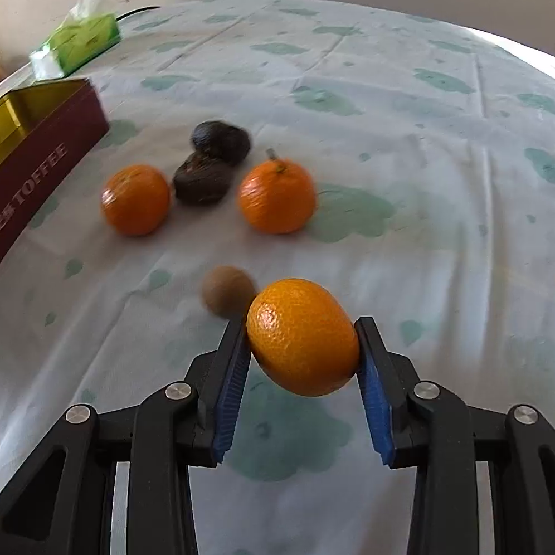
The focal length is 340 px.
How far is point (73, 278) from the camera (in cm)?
16.6
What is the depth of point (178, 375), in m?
0.135
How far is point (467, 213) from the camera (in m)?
0.189
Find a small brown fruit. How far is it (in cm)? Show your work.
Position in the image: (227, 288)
Edge pixels: (216, 314), (238, 268)
Span in the image = √((238 − 216)² + (314 − 268)²) = 51 px
Physical span ≈ 2.2 cm
Distance = focal length × physical span ÷ span in the image = 340 × 2.2 ÷ 51 = 14.7 cm
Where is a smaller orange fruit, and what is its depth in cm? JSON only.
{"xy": [137, 193], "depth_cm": 16.7}
